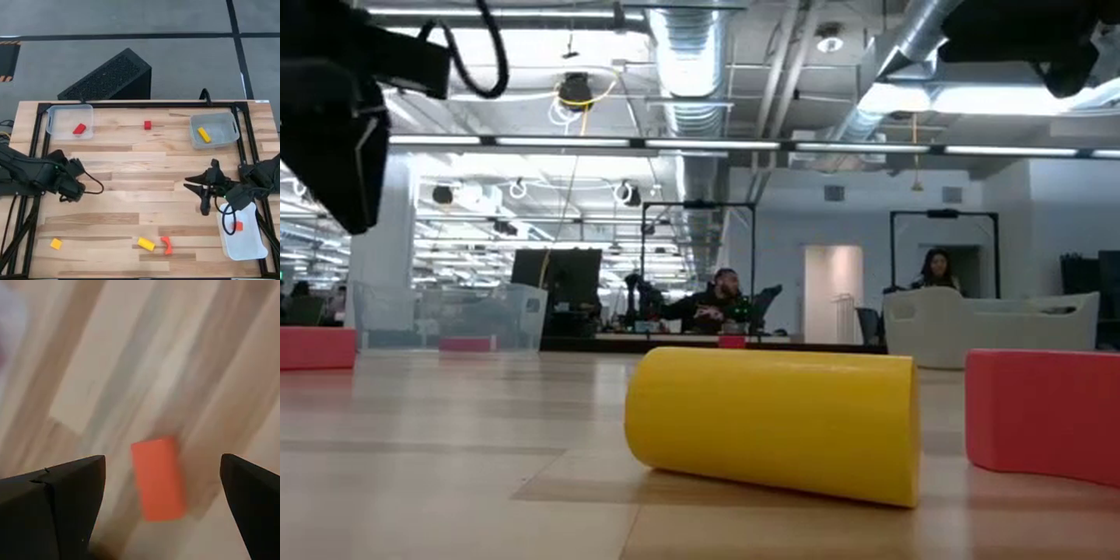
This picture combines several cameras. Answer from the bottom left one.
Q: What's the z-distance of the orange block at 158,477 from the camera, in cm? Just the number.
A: 19.6
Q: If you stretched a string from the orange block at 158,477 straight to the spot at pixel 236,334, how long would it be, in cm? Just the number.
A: 13.0
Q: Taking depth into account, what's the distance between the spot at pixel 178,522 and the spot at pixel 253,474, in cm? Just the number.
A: 15.7
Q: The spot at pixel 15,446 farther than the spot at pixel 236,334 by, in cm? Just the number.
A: 6.7
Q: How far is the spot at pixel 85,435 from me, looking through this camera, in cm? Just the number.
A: 24.4
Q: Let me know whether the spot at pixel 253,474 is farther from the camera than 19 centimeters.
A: nope
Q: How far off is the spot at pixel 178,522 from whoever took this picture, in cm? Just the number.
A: 22.1
